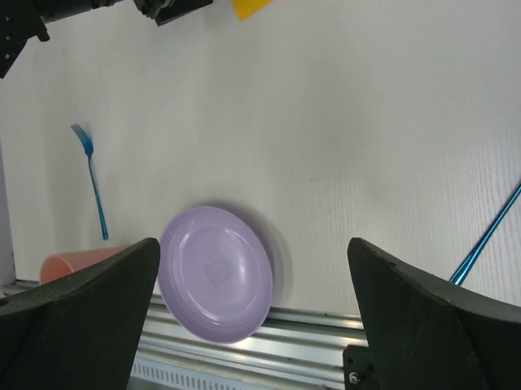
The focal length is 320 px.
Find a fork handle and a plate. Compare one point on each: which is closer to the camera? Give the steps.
Fork handle: at (98, 202), depth ≈ 57.8 cm
Plate: at (214, 276), depth ≈ 47.7 cm
Compare the depths: 47.7 < 57.8
Closer: plate
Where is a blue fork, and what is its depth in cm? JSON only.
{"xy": [84, 137], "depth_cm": 57.5}
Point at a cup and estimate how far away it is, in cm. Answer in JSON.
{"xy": [59, 266], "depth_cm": 46.6}
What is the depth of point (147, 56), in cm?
50.2
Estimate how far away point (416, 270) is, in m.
0.103
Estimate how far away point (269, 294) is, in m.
0.415
